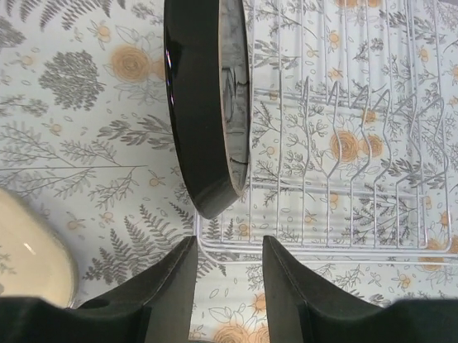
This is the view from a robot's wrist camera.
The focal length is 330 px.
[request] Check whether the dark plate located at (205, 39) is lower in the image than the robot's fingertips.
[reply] no
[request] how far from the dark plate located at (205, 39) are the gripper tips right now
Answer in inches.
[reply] 4.0 in
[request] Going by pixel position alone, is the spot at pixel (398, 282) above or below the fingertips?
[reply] below
